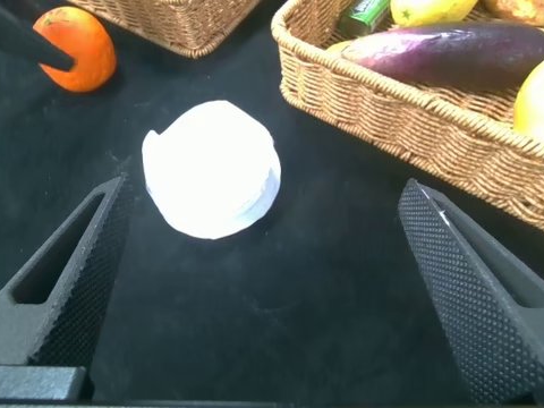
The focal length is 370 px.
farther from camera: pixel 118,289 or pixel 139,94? Pixel 139,94
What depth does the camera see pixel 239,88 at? 0.342 metres
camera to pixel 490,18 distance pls 0.327 metres
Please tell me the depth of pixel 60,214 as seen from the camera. 0.306 metres
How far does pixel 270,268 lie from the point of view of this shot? 0.264 metres
